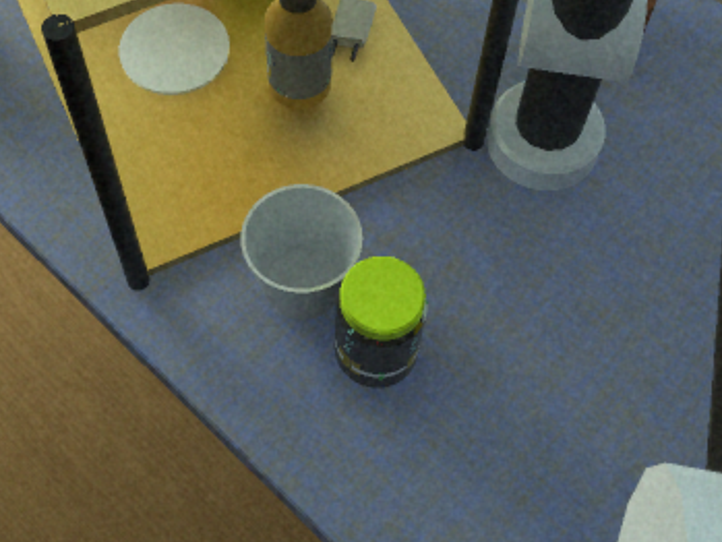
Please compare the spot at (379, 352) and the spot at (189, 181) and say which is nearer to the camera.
spot at (379, 352)
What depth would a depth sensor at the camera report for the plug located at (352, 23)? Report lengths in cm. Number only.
98
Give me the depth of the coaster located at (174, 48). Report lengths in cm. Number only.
97
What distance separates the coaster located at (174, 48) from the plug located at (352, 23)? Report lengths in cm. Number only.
16
